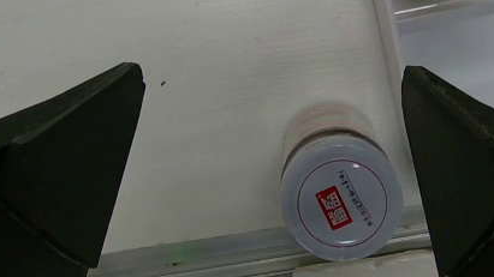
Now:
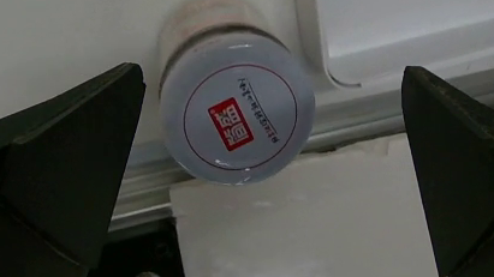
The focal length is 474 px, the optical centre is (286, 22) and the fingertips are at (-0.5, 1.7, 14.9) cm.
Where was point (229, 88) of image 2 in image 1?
[331, 178]
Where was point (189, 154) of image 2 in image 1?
[302, 230]
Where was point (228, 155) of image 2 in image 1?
[332, 233]
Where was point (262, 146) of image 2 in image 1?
[359, 228]
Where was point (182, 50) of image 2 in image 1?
[297, 148]
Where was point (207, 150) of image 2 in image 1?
[315, 228]
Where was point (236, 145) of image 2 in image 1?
[338, 225]
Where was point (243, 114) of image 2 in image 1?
[343, 200]
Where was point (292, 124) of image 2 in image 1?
[383, 211]
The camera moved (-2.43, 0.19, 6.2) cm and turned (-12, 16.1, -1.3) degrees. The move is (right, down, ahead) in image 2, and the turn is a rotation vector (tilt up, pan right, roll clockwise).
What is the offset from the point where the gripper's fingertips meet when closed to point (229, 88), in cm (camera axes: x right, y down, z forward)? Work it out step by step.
Match in image 1: (331, 178)
Lens distortion: small
Without the rotation = (331, 178) rotated by (12, -16.1, 1.3) degrees = (195, 74)
Parallax in x = 195 - 229 = -34 px
Pixels from centre = 195 - 286 = -91 px
Depth = (focal length · move right - pixels from centre · move ahead) / parallax = (474 · (-2.43) - (-91) · 6.2) / (-34) = (-1151.82 - (-564.2)) / (-34) = -587.62 / (-34) = 17.3 cm
Right of the camera = (x - centre x) · depth / focal length = (229 - 286) · 17.3 / 474 = -2.1 cm
Down from the camera = (y - centre y) · depth / focal length = (88 - 22) · 17.3 / 474 = 2.4 cm
Offset = (right, down, depth) - fingertips = (-2.1, 2.4, 17.3) - (-0.5, 1.7, 14.9) = (-1.6, 0.7, 2.4) cm
If I closed now, would that point be between the fingertips? no
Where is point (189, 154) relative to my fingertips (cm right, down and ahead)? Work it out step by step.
Match in image 1: (302, 230)
Lens distortion: small
Without the rotation = (302, 230) rotated by (12, -16.1, 1.3) degrees = (166, 123)
Parallax in y = 123 - 154 = -31 px
Pixels from centre = 123 - 22 = 101 px
Depth = (focal length · move down - pixels from centre · move ahead) / parallax = (474 · 0.19 - 101 · 6.2) / (-31) = (90.06 - 626.2) / (-31) = -536.14 / (-31) = 17.3 cm
Right of the camera = (x - centre x) · depth / focal length = (189 - 286) · 17.3 / 474 = -3.5 cm
Down from the camera = (y - centre y) · depth / focal length = (154 - 22) · 17.3 / 474 = 4.8 cm
Offset = (right, down, depth) - fingertips = (-3.5, 4.8, 17.3) - (-0.5, 1.7, 14.9) = (-3.0, 3.1, 2.4) cm
If I closed now, would that point be between the fingertips? no
